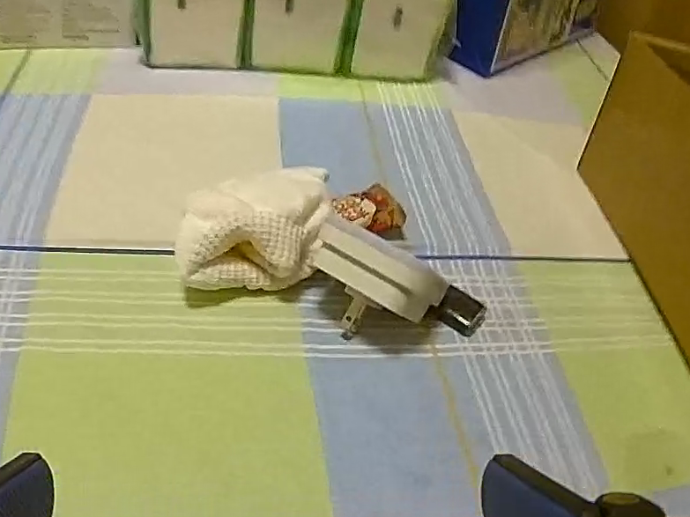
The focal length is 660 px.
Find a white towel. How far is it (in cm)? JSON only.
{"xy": [244, 232], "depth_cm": 33.4}
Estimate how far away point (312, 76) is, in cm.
53.0
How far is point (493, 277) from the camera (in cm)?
38.9
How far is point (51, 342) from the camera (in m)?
0.32
